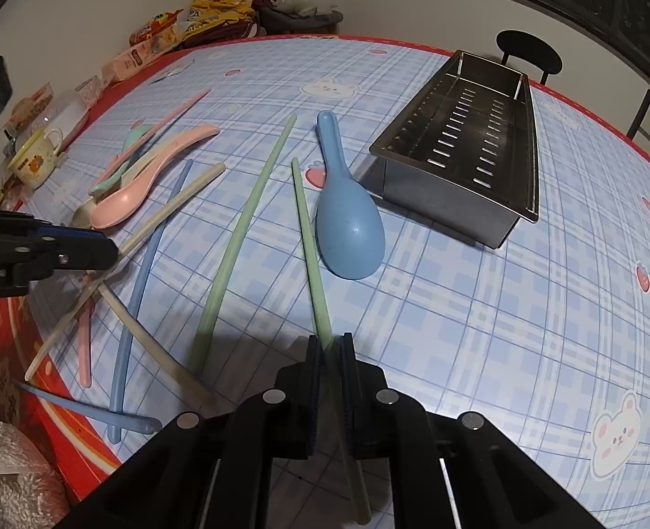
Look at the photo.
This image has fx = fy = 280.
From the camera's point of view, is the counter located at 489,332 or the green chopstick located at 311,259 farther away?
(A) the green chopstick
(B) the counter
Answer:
(A)
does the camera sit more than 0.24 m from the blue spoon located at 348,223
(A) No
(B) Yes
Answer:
(A)
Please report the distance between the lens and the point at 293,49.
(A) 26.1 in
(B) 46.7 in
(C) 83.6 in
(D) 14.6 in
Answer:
(D)
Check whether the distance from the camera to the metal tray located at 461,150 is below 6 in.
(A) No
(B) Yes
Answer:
(A)
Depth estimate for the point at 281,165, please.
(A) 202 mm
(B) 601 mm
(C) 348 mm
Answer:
(A)
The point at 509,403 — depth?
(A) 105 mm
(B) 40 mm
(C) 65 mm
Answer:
(A)
